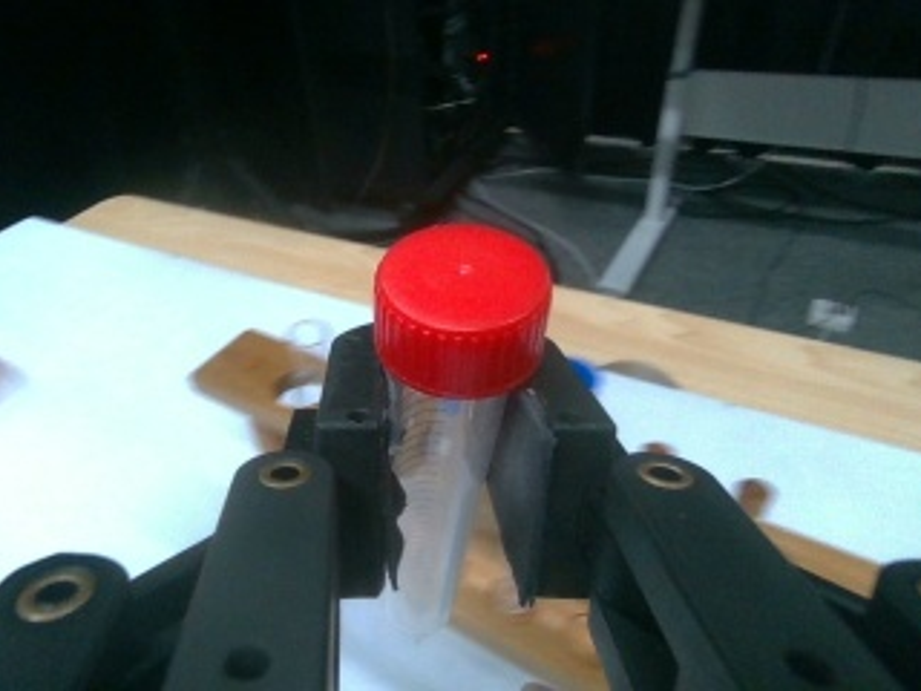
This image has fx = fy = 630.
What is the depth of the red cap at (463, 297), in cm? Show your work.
Real span ~ 2.0 cm
Endpoints: (463, 226), (463, 395)
Apparent span = 395 - 226 = 169 px
Distance = focal length * real span / apparent span = 630 * 2.0 / 169 = 7.5 cm
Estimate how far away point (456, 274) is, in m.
0.069
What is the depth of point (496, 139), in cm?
207.3
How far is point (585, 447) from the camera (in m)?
0.071
